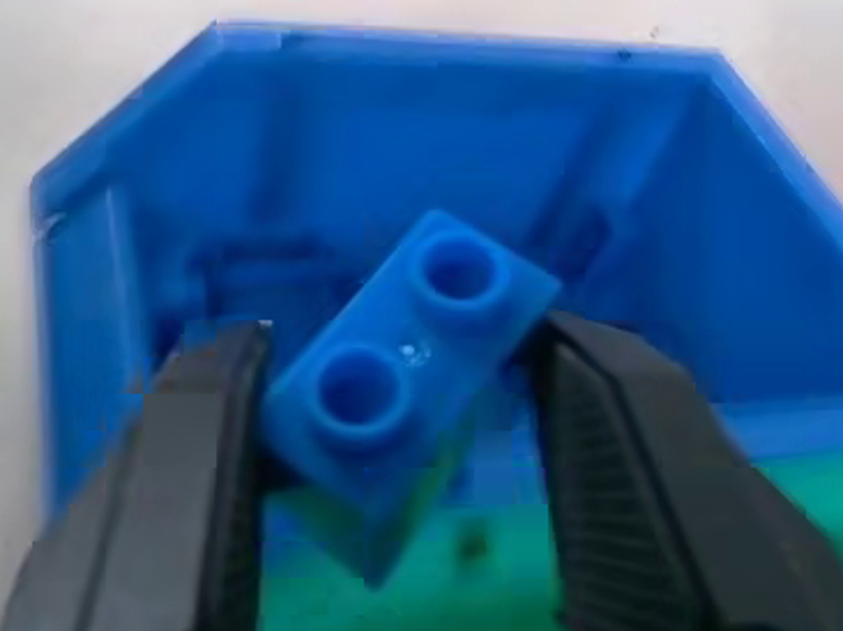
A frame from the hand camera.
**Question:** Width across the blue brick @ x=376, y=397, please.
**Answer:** 1.6 cm.

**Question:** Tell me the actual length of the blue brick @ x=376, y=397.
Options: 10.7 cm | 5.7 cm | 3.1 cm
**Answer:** 3.1 cm

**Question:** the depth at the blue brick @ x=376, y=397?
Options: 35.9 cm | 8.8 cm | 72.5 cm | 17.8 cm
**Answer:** 8.8 cm

